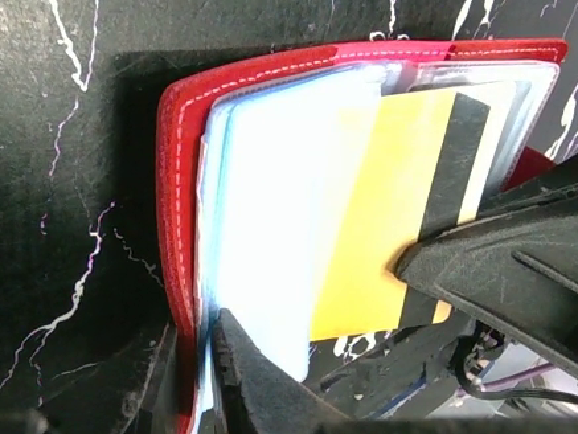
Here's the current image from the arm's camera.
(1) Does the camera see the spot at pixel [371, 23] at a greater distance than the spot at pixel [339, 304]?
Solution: No.
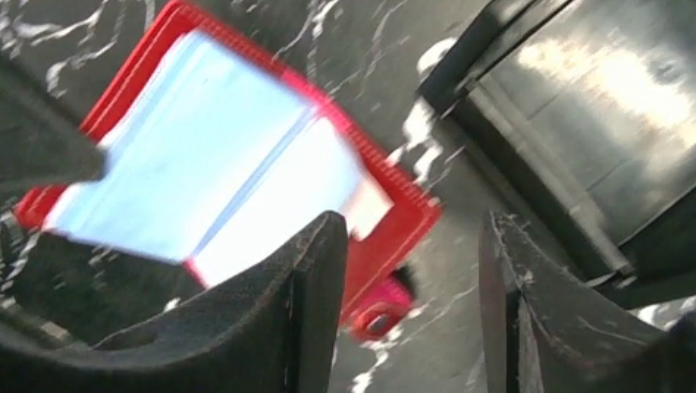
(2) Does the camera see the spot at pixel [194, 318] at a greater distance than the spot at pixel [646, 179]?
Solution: No.
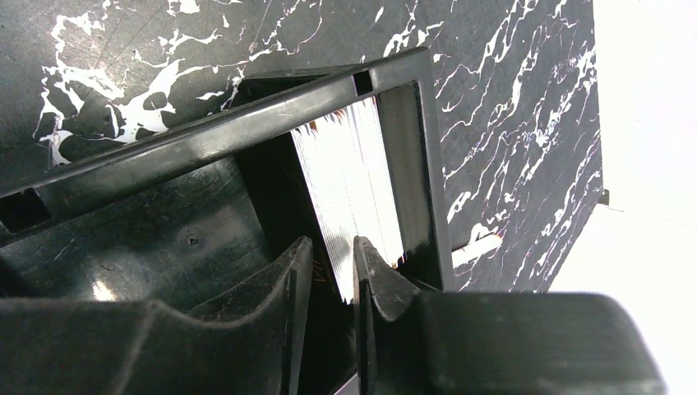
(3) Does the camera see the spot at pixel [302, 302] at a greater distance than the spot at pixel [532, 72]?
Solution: No.
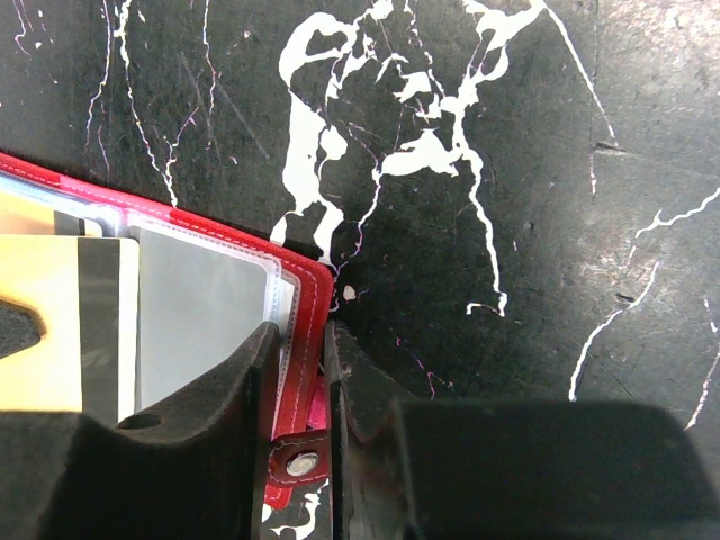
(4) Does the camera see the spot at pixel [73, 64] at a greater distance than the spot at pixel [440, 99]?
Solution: Yes.
